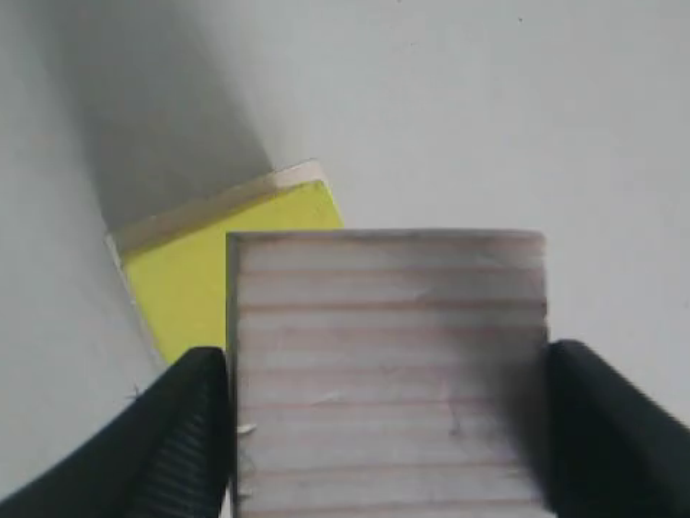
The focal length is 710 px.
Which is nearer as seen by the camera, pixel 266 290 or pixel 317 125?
pixel 266 290

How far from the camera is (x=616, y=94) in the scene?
1.299 feet

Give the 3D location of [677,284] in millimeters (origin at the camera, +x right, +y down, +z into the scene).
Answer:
(194, 15, 414)

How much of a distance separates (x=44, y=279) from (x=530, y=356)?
0.259 metres

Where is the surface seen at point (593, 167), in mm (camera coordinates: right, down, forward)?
(140, -51, 393)

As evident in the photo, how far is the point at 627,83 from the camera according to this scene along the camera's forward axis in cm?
39.8

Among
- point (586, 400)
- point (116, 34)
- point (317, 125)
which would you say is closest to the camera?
point (586, 400)

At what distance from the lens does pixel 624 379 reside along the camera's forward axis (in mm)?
102

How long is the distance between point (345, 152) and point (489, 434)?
255 millimetres

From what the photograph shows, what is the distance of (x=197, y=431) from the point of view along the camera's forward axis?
0.341 ft

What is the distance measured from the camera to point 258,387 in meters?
0.106

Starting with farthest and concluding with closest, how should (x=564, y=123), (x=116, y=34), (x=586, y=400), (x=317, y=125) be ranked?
(x=564, y=123), (x=317, y=125), (x=116, y=34), (x=586, y=400)

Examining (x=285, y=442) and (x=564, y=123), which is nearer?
(x=285, y=442)

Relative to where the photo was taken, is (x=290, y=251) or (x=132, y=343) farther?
(x=132, y=343)

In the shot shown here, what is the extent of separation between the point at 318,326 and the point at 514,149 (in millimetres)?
295

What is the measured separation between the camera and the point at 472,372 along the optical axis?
0.364 ft

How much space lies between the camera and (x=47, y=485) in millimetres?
82

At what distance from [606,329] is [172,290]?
28.4 centimetres

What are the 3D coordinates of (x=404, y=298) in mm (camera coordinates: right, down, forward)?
(9, 6, 110)

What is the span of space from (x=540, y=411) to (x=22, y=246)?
0.265 metres

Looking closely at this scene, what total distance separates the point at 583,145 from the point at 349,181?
139 mm

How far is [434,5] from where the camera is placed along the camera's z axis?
362 mm

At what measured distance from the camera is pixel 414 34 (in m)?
0.360
